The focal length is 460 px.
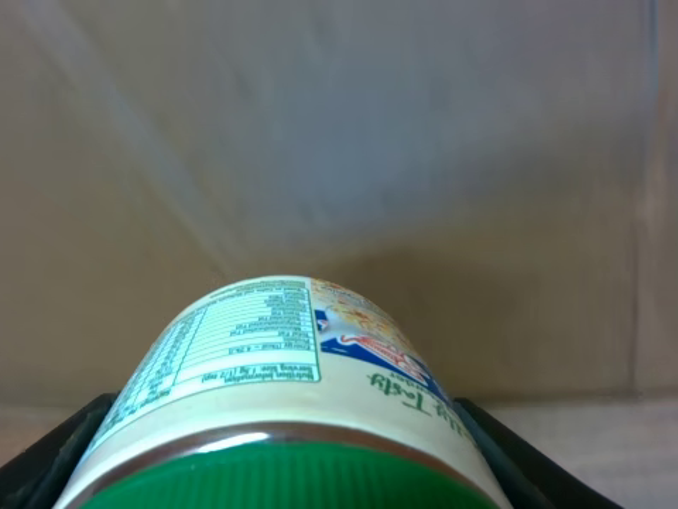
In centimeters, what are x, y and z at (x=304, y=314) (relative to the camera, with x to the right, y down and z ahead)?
(-0.7, 1.1, 8.6)

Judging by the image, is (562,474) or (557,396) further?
(557,396)

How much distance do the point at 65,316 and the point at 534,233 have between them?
0.24m

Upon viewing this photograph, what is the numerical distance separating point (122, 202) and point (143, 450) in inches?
5.09

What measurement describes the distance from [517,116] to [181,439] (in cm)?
11.4

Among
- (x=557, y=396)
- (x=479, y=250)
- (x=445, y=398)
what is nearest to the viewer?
(x=445, y=398)

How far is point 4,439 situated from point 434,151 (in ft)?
1.41

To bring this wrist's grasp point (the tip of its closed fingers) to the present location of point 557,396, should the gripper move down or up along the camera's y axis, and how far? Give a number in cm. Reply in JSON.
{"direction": "down", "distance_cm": 3.4}

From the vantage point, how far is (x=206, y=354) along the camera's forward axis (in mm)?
76

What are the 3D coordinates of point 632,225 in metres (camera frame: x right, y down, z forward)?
(0.090, -0.009, 0.150)

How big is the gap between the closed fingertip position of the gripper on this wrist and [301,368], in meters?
0.03

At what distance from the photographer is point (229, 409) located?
0.06 metres

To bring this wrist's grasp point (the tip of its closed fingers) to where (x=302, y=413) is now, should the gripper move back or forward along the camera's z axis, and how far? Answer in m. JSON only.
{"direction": "back", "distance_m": 0.032}

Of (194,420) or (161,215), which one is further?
(161,215)

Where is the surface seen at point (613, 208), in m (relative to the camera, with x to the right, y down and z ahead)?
(0.082, -0.014, 0.146)

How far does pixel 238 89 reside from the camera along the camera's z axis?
0.13 m

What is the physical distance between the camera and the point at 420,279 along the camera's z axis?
7.09 inches

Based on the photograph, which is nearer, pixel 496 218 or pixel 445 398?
pixel 445 398

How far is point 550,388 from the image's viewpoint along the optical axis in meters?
0.23

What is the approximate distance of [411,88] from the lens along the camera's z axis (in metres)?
0.12

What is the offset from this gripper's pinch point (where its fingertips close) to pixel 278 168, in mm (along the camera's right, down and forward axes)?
(-10, -62, 53)

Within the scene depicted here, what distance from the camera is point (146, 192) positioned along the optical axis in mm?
162

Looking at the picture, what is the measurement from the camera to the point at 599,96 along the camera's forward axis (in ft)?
0.40

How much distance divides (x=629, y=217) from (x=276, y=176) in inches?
4.32

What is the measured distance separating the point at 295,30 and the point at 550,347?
16.3 cm

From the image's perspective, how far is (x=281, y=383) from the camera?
0.07 metres

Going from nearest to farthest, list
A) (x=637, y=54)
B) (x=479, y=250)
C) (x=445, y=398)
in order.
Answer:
(x=445, y=398)
(x=637, y=54)
(x=479, y=250)
